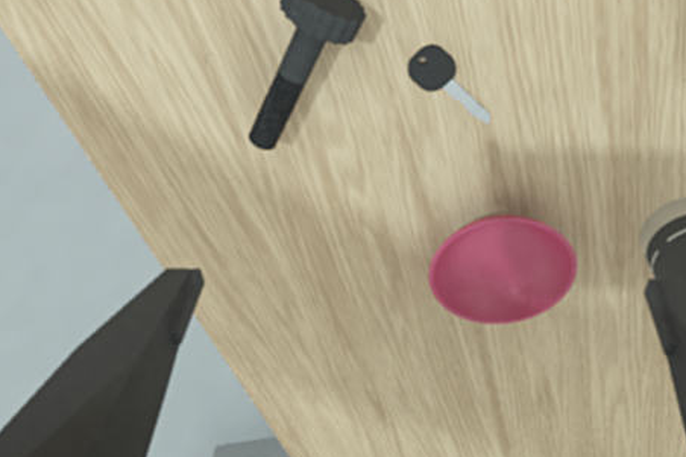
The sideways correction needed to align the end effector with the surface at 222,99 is 0.114 m to the left.
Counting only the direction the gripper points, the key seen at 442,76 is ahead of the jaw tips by 0.211 m.
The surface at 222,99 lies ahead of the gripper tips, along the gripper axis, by 0.209 m.
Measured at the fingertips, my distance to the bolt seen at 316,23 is 0.186 m.
